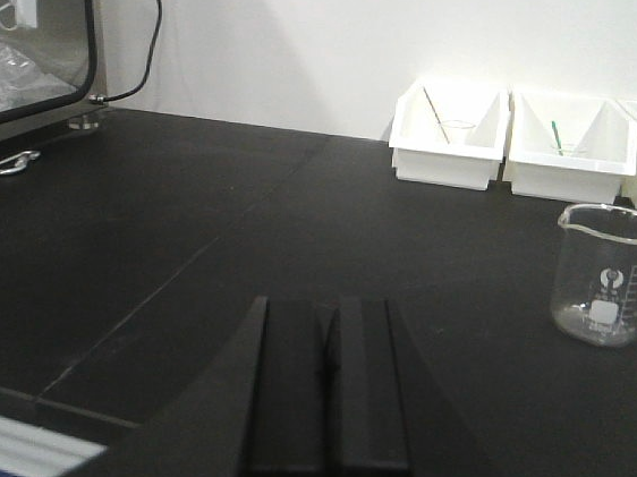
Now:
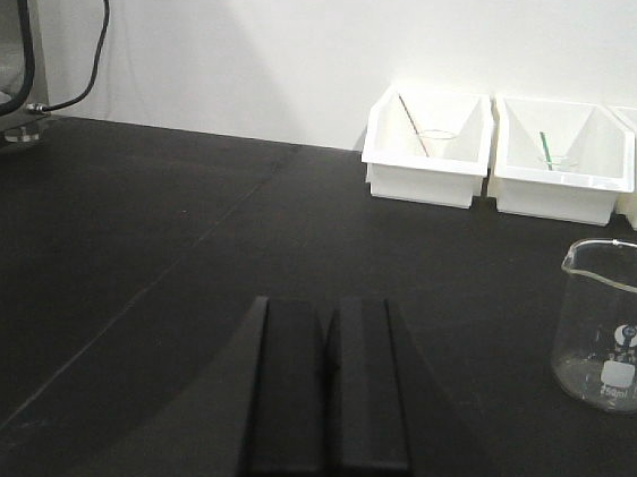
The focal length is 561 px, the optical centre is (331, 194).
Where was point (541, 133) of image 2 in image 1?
[552, 122]
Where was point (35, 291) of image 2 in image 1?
[115, 246]
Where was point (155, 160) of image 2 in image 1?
[202, 146]
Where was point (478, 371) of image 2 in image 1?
[487, 313]
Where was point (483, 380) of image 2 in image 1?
[491, 320]
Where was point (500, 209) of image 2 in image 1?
[514, 191]
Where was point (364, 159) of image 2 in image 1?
[391, 145]
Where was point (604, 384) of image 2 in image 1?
[592, 321]
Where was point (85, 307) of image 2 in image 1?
[157, 258]
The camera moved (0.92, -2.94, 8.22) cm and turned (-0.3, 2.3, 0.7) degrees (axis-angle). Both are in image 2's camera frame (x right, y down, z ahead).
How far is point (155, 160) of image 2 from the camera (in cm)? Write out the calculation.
Match in image 1: (202, 146)
Lens distortion: small
With the camera's turn undone = (202, 146) rotated by (0.3, -2.3, -0.7) degrees = (177, 144)
Shift in x = 177 - 155 = 22 px
Pixels from centre = 177 - 331 = -154 px
Depth = (focal length * move right - pixels from centre * move ahead) / shift = (561 * 0.92 - (-154) * 8.22) / 22 = (516.12 - (-1265.88)) / 22 = 1782 / 22 = 81.0 cm
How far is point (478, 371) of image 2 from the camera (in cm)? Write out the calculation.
Match in image 1: (487, 313)
Lens distortion: small
With the camera's turn undone = (487, 313) rotated by (0.3, -2.3, -0.7) degrees = (464, 307)
Shift in y = 307 - 371 = -64 px
Pixels from centre = 307 - 194 = 113 px
Depth = (focal length * move down - pixels from centre * move ahead) / shift = (561 * (-2.94) - 113 * 8.22) / (-64) = (-1649.34 - 928.86) / (-64) = -2578.2 / (-64) = 40.3 cm
